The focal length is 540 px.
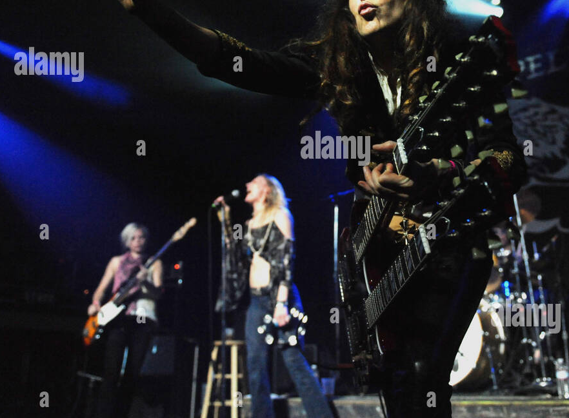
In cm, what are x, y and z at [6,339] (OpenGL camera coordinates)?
(-390, -183, -819)

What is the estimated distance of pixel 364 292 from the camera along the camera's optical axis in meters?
2.00

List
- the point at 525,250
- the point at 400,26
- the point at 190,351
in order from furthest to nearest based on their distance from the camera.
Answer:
the point at 190,351 > the point at 525,250 > the point at 400,26

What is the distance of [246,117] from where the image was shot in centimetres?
955

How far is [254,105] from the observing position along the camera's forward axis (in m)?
9.33

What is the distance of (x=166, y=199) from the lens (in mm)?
10582

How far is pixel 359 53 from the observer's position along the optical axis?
84.1 inches

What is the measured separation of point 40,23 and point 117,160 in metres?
2.79

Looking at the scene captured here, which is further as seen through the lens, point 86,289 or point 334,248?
point 86,289

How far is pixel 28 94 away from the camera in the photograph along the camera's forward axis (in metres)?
9.27

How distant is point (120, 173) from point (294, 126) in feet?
11.2

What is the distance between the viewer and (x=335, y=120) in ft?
6.87

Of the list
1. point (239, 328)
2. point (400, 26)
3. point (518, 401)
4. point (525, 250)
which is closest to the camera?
point (400, 26)

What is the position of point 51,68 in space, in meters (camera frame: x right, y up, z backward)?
(-3.78, 2.30, -9.14)

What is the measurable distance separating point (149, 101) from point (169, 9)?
8.40m

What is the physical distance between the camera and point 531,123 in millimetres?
8595

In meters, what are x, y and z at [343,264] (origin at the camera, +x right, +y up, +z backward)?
(0.24, -0.23, -2.24)

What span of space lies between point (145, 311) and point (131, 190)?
379cm

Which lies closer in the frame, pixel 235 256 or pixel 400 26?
pixel 400 26

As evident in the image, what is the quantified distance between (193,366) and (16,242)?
359 cm

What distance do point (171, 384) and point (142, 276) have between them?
2084 mm

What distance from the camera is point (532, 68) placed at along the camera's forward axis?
8758mm

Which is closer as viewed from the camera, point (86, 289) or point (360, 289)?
point (360, 289)
